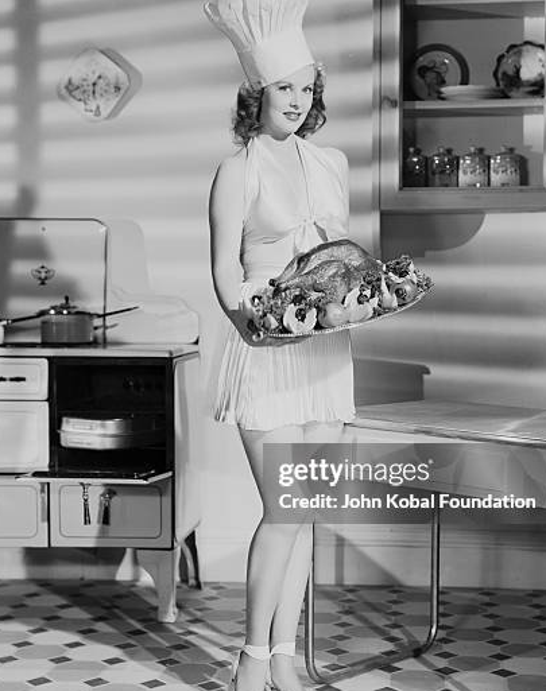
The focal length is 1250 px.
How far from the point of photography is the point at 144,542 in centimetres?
405

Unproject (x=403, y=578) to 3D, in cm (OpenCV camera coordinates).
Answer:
(47, 84, 448)

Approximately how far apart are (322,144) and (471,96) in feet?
2.07

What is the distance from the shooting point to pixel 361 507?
455 centimetres

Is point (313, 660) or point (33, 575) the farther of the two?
point (33, 575)

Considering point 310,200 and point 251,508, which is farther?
point 251,508

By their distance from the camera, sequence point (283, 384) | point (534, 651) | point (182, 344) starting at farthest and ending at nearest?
point (182, 344)
point (534, 651)
point (283, 384)

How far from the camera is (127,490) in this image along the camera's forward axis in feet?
13.3

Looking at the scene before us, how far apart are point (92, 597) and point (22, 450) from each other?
2.06ft

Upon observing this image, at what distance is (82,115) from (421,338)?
1.46 metres

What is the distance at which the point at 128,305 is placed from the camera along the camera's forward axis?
452 cm

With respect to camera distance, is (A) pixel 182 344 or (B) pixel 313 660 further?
(A) pixel 182 344

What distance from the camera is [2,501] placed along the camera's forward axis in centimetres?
409

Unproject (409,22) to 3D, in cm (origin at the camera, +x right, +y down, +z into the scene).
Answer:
(43, -103, 395)

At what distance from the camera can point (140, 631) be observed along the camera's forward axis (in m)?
3.93

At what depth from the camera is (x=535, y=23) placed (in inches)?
155

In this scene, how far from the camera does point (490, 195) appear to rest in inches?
154

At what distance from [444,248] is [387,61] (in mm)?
778

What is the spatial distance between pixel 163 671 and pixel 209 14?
1.81 metres

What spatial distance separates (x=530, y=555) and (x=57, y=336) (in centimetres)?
183

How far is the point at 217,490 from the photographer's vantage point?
4535 millimetres

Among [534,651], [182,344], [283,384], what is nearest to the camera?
[283,384]

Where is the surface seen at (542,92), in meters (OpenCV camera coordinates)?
(0.84, -0.79, 3.88)
